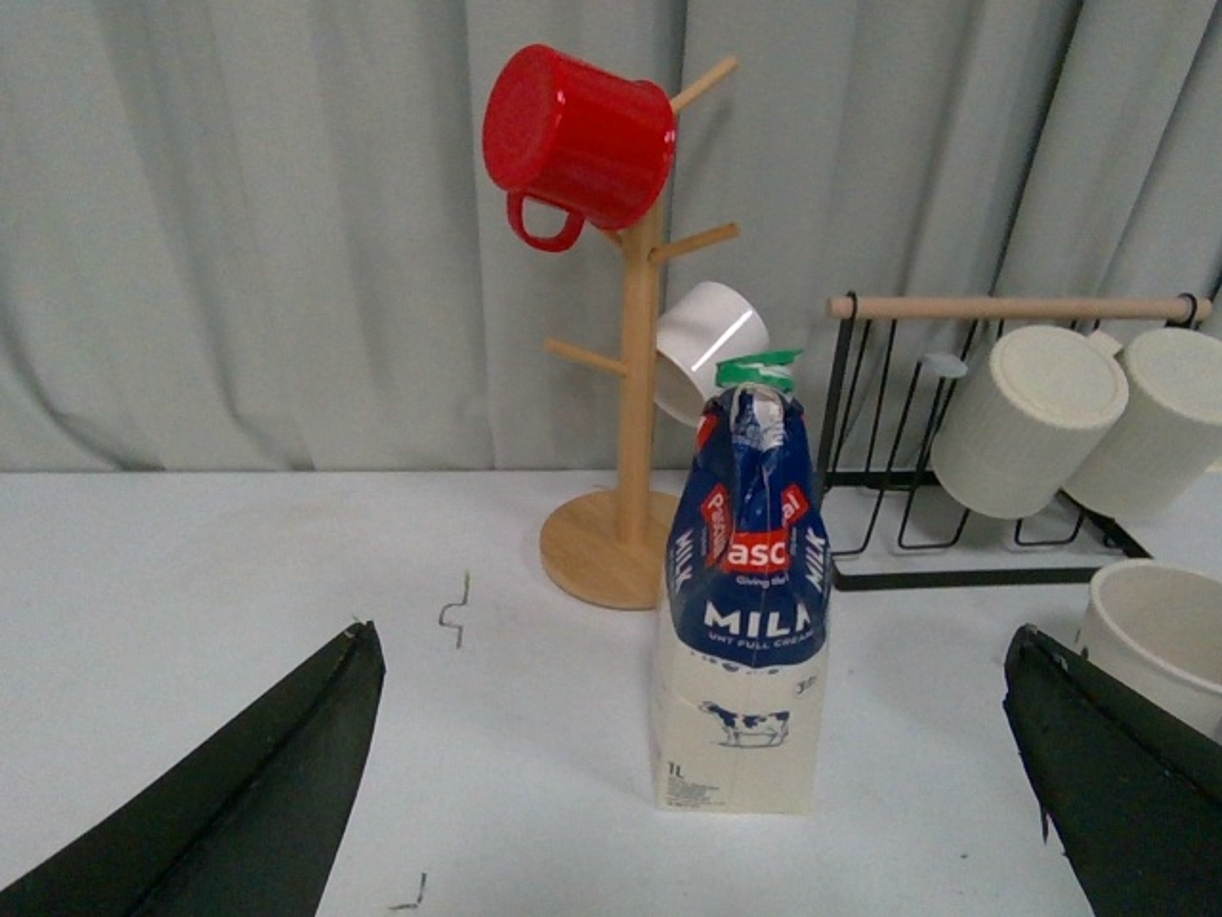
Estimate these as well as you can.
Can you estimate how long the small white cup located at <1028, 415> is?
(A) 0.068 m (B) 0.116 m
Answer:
B
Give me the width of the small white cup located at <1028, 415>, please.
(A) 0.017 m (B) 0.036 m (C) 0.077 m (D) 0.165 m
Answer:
C
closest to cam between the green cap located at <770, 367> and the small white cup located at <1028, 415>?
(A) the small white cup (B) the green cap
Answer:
B
